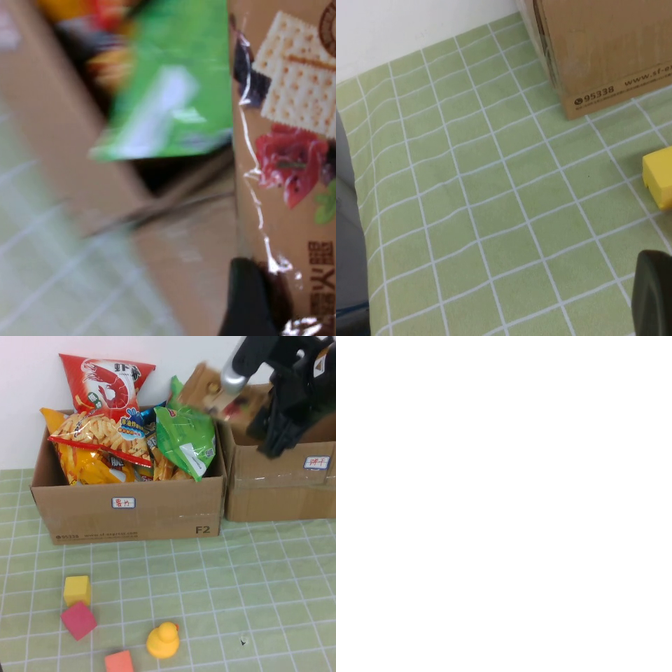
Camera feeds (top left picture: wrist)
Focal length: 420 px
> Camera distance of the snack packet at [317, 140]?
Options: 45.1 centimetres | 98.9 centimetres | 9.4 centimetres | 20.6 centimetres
9.4 centimetres
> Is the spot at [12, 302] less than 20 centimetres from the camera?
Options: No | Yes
No
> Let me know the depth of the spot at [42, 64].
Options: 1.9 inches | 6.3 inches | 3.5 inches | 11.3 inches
11.3 inches
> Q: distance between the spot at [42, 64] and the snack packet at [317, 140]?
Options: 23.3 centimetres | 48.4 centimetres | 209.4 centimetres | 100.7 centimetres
23.3 centimetres
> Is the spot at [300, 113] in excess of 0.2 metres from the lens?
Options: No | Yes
No
